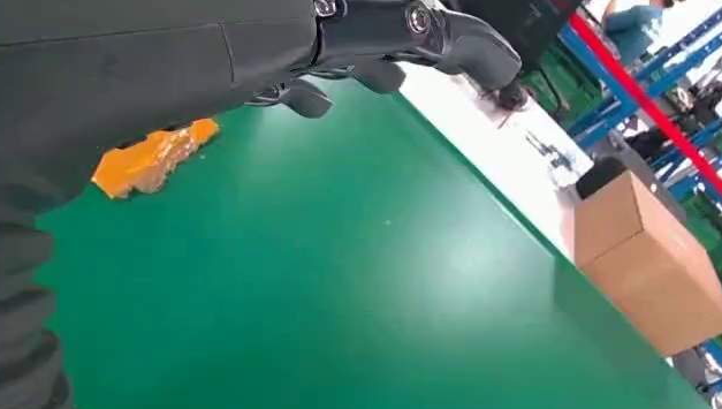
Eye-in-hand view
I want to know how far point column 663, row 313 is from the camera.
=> approximately 68.7 centimetres
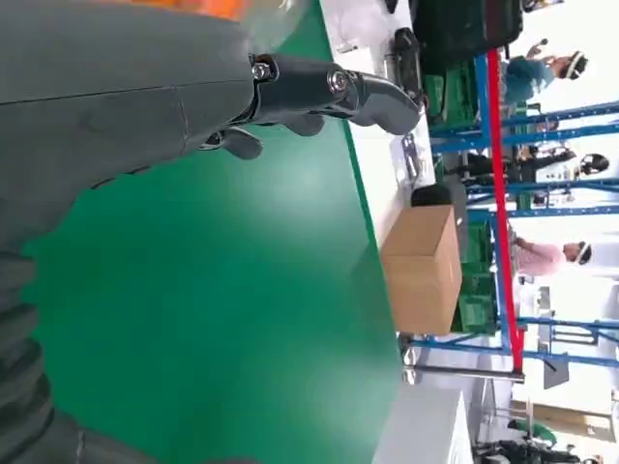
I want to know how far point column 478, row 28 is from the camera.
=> approximately 167.2 centimetres
